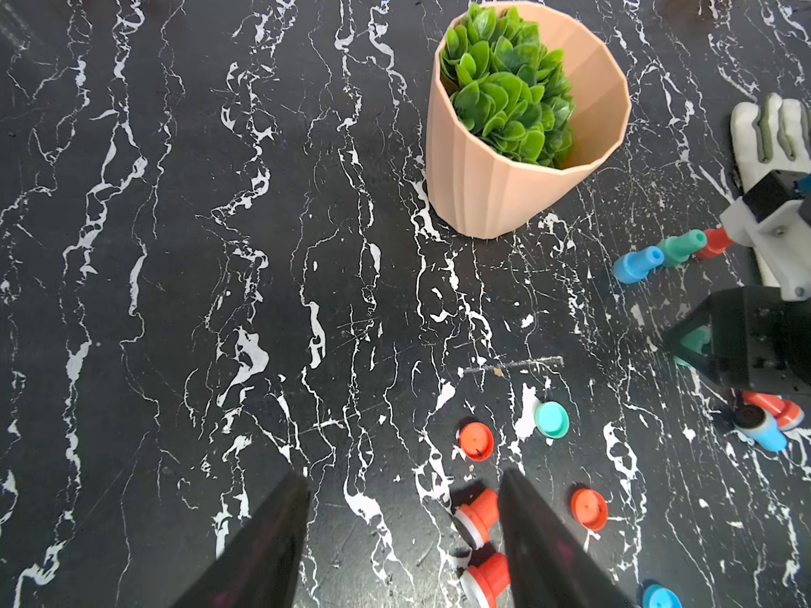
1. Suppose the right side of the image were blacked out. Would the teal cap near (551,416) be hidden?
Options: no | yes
yes
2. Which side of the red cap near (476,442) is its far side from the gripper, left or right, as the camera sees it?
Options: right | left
right
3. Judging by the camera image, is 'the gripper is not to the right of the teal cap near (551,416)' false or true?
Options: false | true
true
